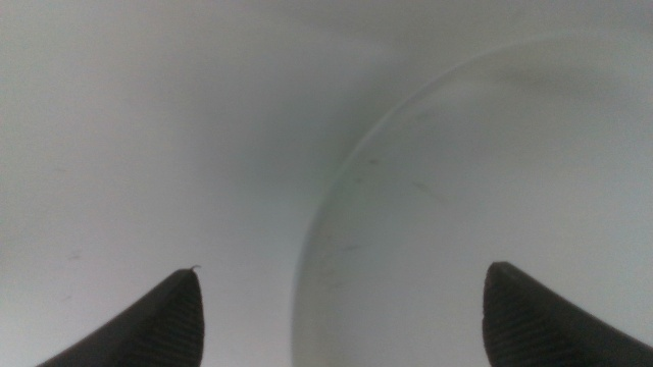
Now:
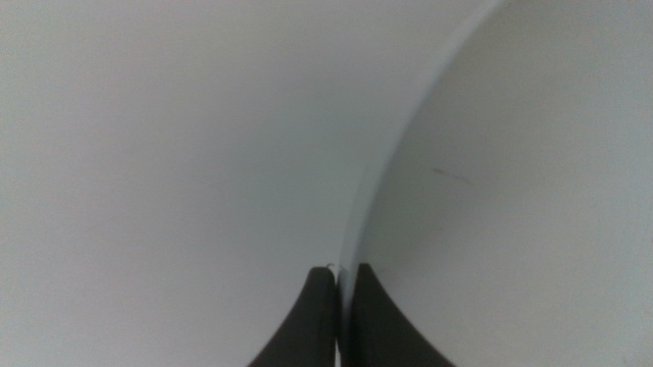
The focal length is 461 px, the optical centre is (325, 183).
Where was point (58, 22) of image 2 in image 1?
out of view
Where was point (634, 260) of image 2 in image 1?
out of view
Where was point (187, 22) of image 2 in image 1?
out of view
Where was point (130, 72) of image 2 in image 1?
out of view
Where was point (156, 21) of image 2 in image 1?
out of view
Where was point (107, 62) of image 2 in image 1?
out of view
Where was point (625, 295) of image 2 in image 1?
out of view
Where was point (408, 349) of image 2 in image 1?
on the gripper
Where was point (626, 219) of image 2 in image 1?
out of view
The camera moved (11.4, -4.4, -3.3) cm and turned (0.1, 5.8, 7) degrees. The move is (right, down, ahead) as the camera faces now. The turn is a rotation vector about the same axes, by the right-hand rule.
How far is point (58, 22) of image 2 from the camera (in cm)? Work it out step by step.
Same point in image 1: out of view, so can't triangulate
Depth ≈ 18.5 cm
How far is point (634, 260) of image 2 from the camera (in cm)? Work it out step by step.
Same point in image 1: out of view, so can't triangulate
Depth ≈ 16.3 cm
